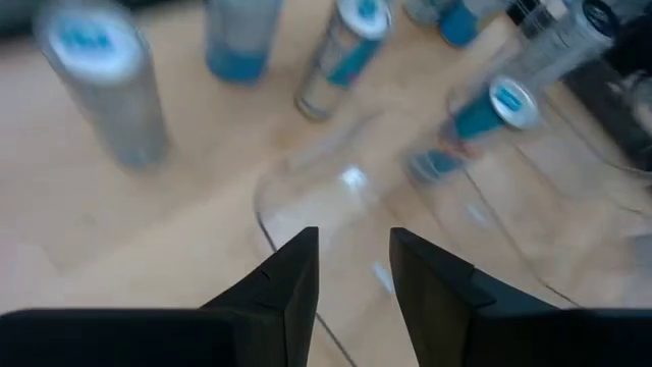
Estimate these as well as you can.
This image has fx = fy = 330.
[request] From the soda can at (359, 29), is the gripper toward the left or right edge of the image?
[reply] Left.
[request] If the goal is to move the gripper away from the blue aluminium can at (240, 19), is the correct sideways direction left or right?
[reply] Right.
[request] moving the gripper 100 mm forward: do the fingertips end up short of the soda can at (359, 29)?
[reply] Yes.
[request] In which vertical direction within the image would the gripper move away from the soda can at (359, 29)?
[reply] Down.
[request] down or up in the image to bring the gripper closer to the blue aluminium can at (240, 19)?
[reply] Up.
